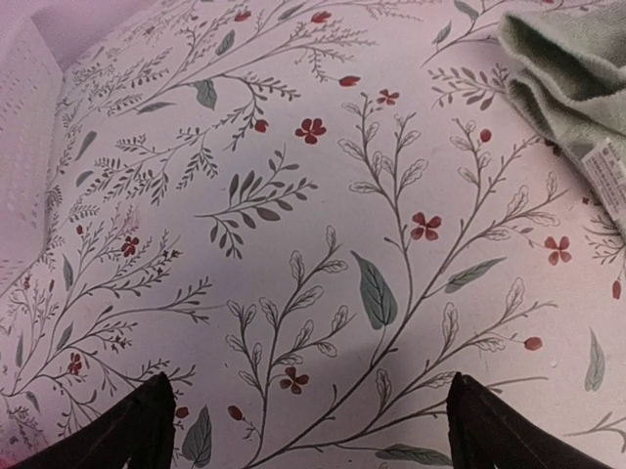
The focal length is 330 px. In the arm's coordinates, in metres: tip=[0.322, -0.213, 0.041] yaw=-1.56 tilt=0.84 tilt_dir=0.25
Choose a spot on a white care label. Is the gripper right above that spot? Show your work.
White care label: pixel (597, 166)
Going straight down, the gripper lands at: (334, 386)
Gap right in the picture ≈ 0.119 m
Gap up in the picture ≈ 0.074 m
Picture right, in the arm's axes = (cos(yaw), sin(yaw)) = (cos(-1.56), sin(-1.56)) = (0.011, -1.000)
Picture up, in the arm's axes = (-sin(yaw), cos(yaw)) = (1.000, 0.011)
Move = gap right × picture right + gap up × picture up = 0.119 × (0.011, -1.000) + 0.074 × (1.000, 0.011) = (0.075, -0.118) m
Goal = tip + move = (0.322, -0.213) + (0.075, -0.118) = (0.397, -0.331) m
Length of the move = √(0.075² + (-0.118)²) = 0.140 m
Lined up (within 0.02 m)? 0.140 ≥ 0.02, so no
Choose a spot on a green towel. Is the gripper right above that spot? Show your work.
Green towel: pixel (559, 56)
Going straight down, the gripper lands at: (334, 386)
Gap right in the picture ≈ 0.121 m
Gap up in the picture ≈ 0.129 m
Picture right, in the arm's axes = (cos(yaw), sin(yaw)) = (cos(-1.56), sin(-1.56)) = (0.011, -1.000)
Picture up, in the arm's axes = (-sin(yaw), cos(yaw)) = (1.000, 0.011)
Move = gap right × picture right + gap up × picture up = 0.121 × (0.011, -1.000) + 0.129 × (1.000, 0.011) = (0.130, -0.120) m
Goal = tip + move = (0.322, -0.213) + (0.130, -0.120) = (0.452, -0.333) m
Length of the move = √(0.130² + (-0.120)²) = 0.177 m
Lined up (within 0.02 m)? 0.177 ≥ 0.02, so no
